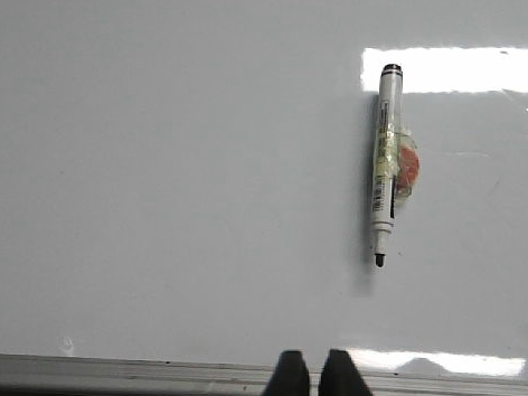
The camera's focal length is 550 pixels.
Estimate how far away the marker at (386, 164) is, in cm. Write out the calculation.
Physical span: about 13.4 cm
Edge pixels: (382, 266), (390, 64)
Apparent span = sqrt((390 - 382)^2 + (266 - 64)^2) = 202 px
Depth = focal length * physical span / apparent span = 550 * 13.4 / 202 = 36.5 cm
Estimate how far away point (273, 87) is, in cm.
38.0
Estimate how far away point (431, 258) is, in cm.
35.0
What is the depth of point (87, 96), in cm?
37.4
